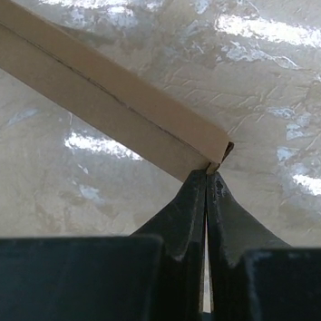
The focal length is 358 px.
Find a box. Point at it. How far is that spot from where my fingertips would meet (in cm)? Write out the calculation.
Where the fingertips would meet: pixel (206, 179), depth ≈ 14.9 cm
Box: pixel (74, 75), depth ≈ 14.7 cm
Ahead = object depth - fingertip depth = 14.7 - 14.9 = -0.2 cm
Right of the fingertips ≈ -5.4 cm
Down from the fingertips ≈ -4.3 cm
Total distance = sqrt(ahead^2 + right^2 + down^2) = sqrt((-0.2)^2 + (-5.4)^2 + (-4.3)^2) = 6.9 cm
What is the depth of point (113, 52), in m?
0.229
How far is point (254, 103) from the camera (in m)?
0.228
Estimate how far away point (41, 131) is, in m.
0.241
